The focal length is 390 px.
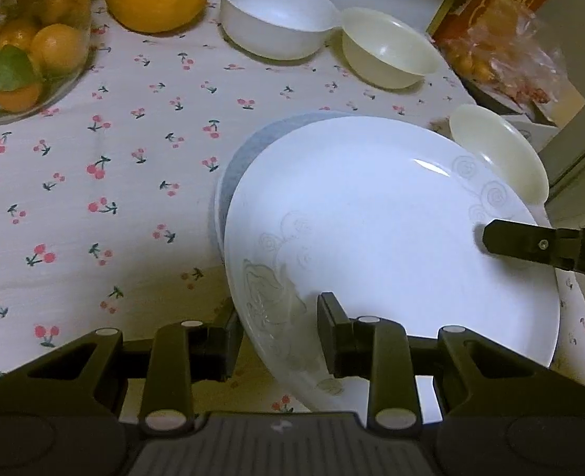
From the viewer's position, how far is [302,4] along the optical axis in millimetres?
337

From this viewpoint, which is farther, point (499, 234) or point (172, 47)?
point (172, 47)

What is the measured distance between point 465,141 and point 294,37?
181 mm

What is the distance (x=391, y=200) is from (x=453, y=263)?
49mm

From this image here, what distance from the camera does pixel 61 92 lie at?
23.3cm

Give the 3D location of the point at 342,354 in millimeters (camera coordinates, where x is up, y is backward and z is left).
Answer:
(-32, -104, -14)

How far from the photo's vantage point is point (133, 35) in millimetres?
289

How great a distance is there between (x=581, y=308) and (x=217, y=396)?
0.34 m

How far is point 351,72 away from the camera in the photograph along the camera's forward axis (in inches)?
14.18

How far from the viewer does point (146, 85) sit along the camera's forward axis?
0.26m

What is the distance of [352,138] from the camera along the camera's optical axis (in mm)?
205

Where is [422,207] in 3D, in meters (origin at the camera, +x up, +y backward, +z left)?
(0.017, -0.212, -0.073)

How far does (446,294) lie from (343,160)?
0.09m

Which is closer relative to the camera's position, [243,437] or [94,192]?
[243,437]

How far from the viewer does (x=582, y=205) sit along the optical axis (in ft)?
2.44

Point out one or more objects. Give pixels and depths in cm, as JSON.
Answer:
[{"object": "tilted plate", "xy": [388, 236], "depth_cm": 20.4}]

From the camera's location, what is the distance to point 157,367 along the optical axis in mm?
79

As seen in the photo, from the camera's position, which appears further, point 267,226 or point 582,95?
point 582,95
